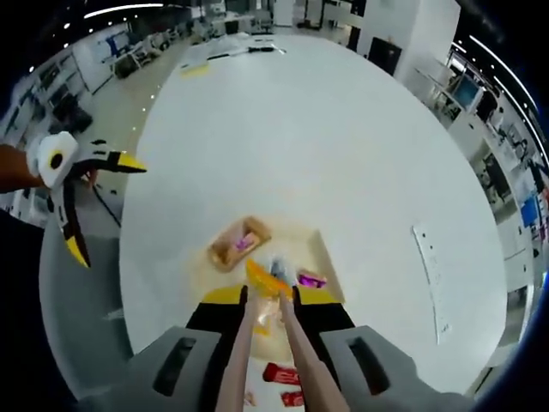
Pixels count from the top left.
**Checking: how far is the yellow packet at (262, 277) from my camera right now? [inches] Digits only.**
5.6

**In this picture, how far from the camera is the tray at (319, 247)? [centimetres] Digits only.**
25.0

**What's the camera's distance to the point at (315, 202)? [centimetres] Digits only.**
31.0

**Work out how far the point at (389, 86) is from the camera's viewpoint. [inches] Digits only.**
23.3

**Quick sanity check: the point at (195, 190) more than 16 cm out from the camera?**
Yes

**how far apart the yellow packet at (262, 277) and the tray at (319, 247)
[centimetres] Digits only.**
13.2

